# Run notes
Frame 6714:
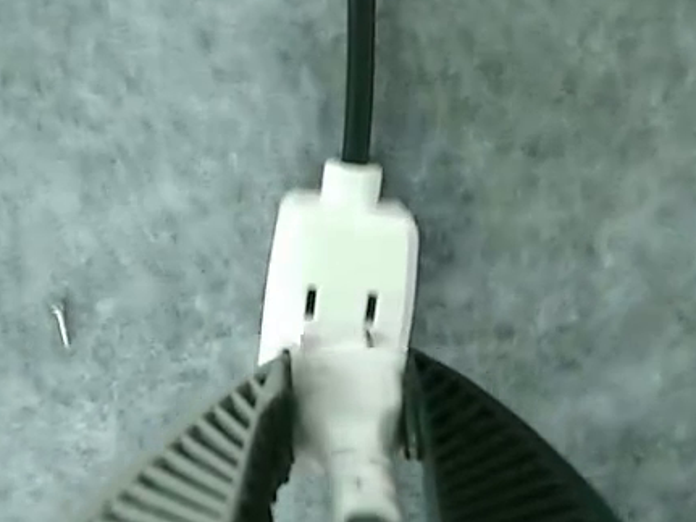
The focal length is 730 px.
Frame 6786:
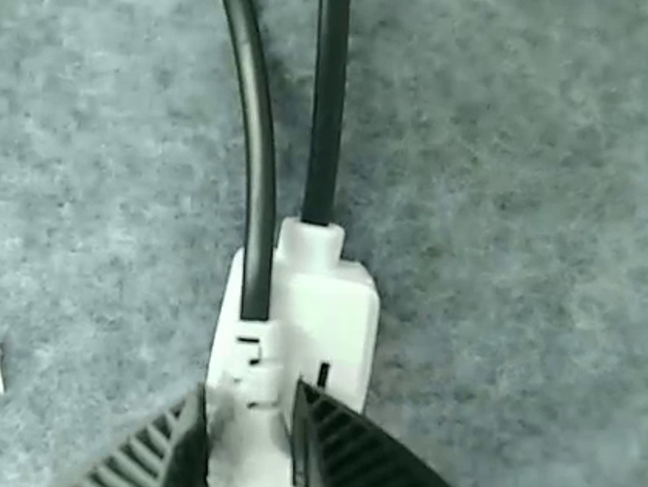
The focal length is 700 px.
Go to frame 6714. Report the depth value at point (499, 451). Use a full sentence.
The range from the camera to point (499, 451) is 0.099m.
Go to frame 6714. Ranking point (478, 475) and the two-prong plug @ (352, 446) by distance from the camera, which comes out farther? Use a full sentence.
Between the two-prong plug @ (352, 446) and point (478, 475), the one that lies farther from the camera is the two-prong plug @ (352, 446).
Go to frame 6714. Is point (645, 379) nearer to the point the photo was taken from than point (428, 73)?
no
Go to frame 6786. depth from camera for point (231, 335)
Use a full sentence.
Relative to the camera, point (231, 335) sits at a depth of 0.123m.
